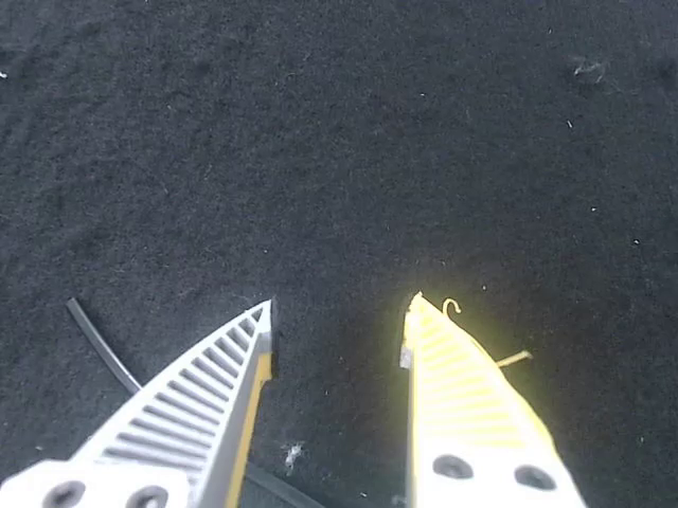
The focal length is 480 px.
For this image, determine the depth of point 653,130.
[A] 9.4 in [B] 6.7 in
A
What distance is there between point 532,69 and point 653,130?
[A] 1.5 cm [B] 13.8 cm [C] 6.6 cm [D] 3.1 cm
C
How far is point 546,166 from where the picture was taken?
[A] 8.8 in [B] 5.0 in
A
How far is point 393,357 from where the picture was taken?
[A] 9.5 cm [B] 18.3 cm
B
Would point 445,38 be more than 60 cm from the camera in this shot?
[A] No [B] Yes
A
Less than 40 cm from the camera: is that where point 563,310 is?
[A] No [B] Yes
B
